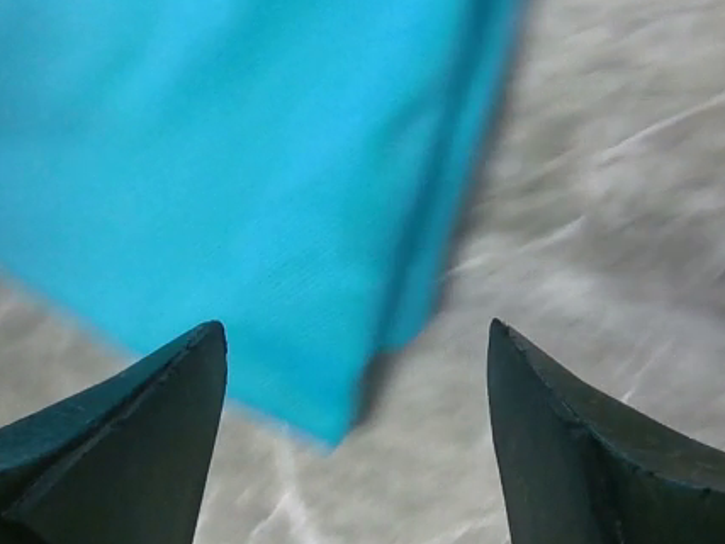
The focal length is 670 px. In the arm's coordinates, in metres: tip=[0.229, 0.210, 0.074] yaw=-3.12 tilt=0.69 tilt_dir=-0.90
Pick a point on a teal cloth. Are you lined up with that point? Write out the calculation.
Teal cloth: at (187, 84)
Where the gripper would land if it went straight down: (432, 276)
Error right in the image ≈ -0.067 m
Error up in the image ≈ 0.051 m
Image right, in the arm's axes = (cos(yaw), sin(yaw)) = (cos(-3.12), sin(-3.12)) = (-1.000, -0.022)
Image up, in the arm's axes = (-sin(yaw), cos(yaw)) = (0.022, -1.000)
Move = error right · image right + error up · image up = -0.067 · (-1.000, -0.022) + 0.051 · (0.022, -1.000) = (0.068, -0.050) m
New position = tip + move = (0.229, 0.210) + (0.068, -0.050) = (0.297, 0.160) m
Distance to move = √(0.068² + (-0.050)²) = 0.084 m
Lined up (within 0.02 m)? 0.084 ≥ 0.02, so no
